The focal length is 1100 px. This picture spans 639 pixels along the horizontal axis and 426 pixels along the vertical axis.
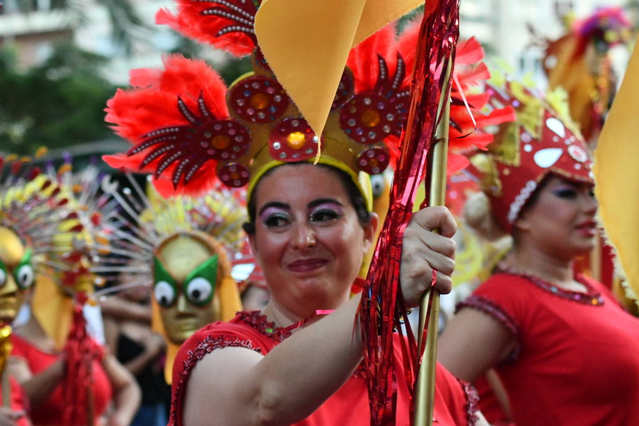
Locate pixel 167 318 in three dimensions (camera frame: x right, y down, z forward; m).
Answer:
(-0.70, 0.48, 5.02)

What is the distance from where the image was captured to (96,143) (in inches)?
680

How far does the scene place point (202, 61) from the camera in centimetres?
312

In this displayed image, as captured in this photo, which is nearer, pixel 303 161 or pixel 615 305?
pixel 303 161

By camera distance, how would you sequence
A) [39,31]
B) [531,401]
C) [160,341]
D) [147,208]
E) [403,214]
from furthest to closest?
1. [39,31]
2. [160,341]
3. [147,208]
4. [531,401]
5. [403,214]

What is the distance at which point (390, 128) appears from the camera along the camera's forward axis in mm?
2936

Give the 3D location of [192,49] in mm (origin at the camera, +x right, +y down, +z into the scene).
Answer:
(-1972, -2527, 17022)

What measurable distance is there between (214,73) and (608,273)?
3607 mm

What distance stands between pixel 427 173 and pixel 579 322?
206 centimetres

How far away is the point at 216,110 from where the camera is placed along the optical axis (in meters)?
3.03

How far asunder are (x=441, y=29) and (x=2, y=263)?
3.51m

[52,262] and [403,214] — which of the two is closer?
[403,214]

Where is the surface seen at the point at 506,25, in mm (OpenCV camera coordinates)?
(5789, -5800, 34292)

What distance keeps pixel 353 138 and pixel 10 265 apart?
2.72 metres

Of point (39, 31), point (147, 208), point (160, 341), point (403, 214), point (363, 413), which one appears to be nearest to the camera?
point (403, 214)

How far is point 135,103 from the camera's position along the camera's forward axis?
304 centimetres

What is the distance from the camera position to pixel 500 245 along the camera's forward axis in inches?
205

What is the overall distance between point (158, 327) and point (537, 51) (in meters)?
3.96

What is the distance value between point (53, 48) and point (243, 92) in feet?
59.2

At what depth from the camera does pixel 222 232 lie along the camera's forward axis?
17.2ft

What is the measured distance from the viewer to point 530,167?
4.29 metres

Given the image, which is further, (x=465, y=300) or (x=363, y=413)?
(x=465, y=300)

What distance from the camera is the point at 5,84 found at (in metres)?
17.7
